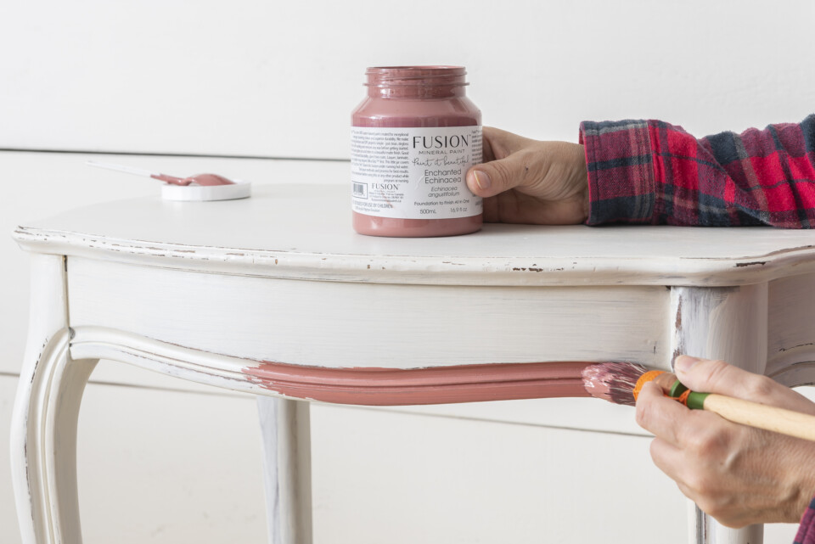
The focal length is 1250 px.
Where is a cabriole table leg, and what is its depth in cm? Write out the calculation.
Location: (732, 344)
Endpoints: (722, 288), (722, 543)
Size in pixels = 543 - 288 = 255 px
Actual size: about 15.2 cm
Depth = focal length * actual size / size in pixels = 1250 * 15.2 / 255 = 74.5 cm
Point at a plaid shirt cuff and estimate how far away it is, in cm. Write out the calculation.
Location: (620, 172)
Endpoints: (612, 121), (627, 222)
Size in pixels = sqrt((627 - 612)^2 + (222 - 121)^2) = 102 px
Actual size: about 7.4 cm
Depth = focal length * actual size / size in pixels = 1250 * 7.4 / 102 = 90.7 cm
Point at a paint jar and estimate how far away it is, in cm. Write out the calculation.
Location: (415, 153)
Endpoints: (412, 236), (417, 66)
Size in pixels = sqrt((417 - 412)^2 + (236 - 66)^2) = 170 px
Actual size: about 11.3 cm
Depth = focal length * actual size / size in pixels = 1250 * 11.3 / 170 = 83.1 cm
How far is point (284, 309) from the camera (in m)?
0.798
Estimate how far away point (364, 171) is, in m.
0.842
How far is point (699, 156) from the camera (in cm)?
90.2
